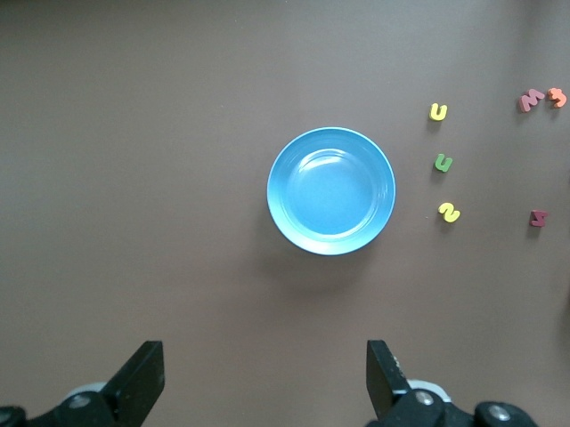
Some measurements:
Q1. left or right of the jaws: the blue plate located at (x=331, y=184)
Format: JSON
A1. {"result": "right"}

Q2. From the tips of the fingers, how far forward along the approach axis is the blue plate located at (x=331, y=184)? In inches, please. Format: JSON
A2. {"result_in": 15.5}

